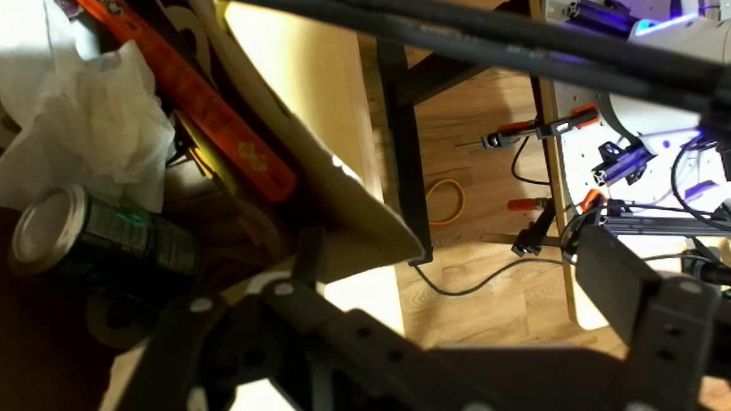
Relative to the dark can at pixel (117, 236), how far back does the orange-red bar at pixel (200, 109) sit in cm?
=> Around 5.5 cm deeper.
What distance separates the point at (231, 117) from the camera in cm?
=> Roughly 33.7 cm.
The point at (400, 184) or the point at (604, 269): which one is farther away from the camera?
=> The more distant is the point at (400, 184).
